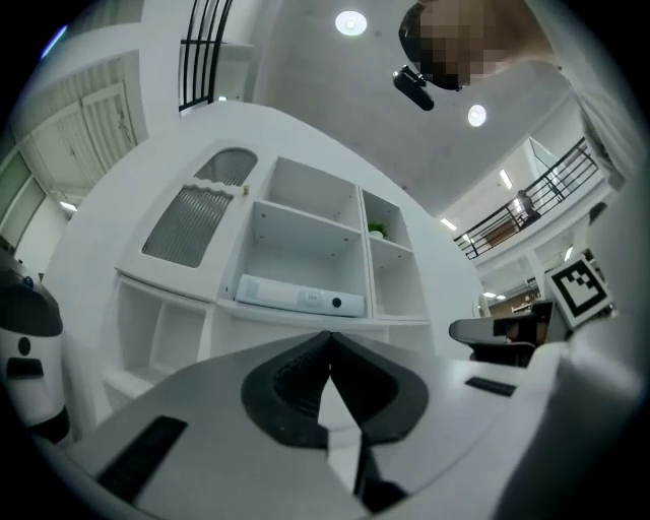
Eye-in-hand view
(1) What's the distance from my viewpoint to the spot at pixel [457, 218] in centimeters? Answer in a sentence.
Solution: The depth is 423.7 cm.
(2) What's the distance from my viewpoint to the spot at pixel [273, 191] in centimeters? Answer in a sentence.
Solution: The depth is 74.1 cm.
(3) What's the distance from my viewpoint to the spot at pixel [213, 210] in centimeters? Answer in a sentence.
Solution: The depth is 35.6 cm.
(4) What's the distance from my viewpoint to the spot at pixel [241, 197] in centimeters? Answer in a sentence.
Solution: The depth is 40.2 cm.
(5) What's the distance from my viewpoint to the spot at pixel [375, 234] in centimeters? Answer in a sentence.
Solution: The depth is 68.9 cm.
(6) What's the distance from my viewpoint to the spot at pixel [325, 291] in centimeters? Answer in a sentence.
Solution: The depth is 37.6 cm.
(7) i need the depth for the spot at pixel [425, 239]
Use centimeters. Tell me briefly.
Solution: 124.4 cm.
